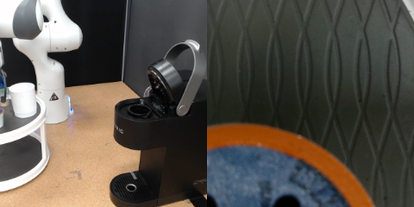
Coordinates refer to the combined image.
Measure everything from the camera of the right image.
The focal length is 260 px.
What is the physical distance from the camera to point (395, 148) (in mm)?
88

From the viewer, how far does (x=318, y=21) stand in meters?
0.090

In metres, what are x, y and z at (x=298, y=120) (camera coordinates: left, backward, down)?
(0.004, -0.090, 0.006)

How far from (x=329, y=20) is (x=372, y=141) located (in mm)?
44

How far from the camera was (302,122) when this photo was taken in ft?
0.296

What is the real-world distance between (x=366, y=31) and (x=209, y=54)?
0.177ft

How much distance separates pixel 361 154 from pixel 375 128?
0.010m

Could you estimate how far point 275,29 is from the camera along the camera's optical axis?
0.091 metres

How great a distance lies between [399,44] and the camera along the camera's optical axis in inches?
3.50

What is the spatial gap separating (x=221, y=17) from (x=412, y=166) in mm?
82

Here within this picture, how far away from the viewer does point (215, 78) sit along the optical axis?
0.091 meters

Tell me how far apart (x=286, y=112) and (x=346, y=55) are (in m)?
0.028

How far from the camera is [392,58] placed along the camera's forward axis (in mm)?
89

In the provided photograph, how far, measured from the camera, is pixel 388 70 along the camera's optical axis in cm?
8.9

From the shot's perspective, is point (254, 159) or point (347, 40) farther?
point (347, 40)

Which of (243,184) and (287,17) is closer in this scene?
(243,184)

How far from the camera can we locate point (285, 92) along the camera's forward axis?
91 mm

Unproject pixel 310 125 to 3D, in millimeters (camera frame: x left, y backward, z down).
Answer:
(0, -90, 8)

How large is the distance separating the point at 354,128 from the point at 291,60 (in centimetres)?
3.2

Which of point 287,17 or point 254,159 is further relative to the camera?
point 287,17

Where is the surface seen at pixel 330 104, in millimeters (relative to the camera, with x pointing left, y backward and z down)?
(-7, -90, 0)
